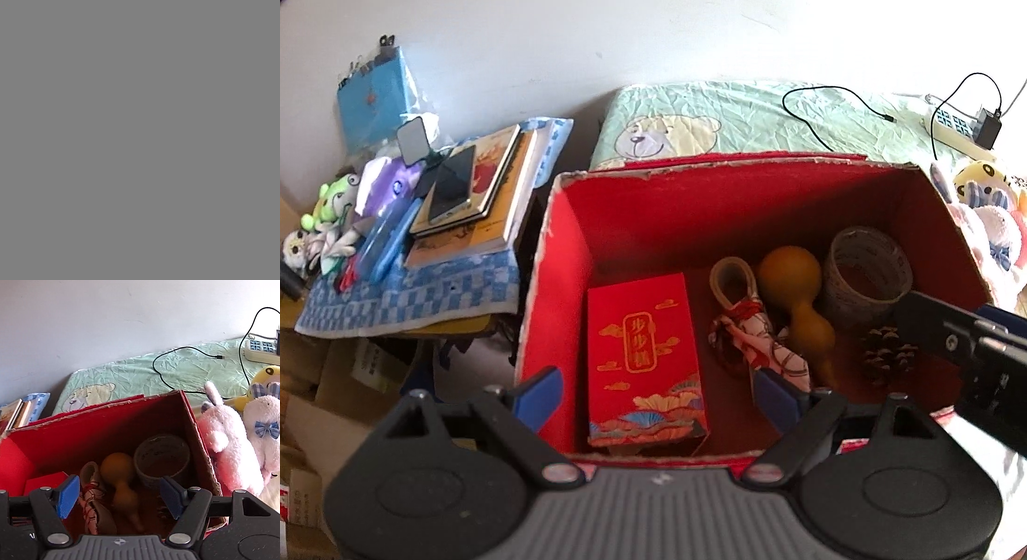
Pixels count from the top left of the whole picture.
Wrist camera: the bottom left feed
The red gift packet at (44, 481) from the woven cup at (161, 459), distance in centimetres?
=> 20.1 cm
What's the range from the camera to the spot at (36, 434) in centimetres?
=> 30.4 cm
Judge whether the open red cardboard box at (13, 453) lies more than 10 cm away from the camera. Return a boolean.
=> True
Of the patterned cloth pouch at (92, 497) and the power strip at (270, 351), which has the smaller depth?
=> The patterned cloth pouch
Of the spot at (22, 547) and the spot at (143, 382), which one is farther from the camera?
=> The spot at (143, 382)
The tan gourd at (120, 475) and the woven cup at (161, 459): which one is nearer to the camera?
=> The tan gourd
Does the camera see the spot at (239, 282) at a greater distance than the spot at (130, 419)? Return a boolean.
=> True
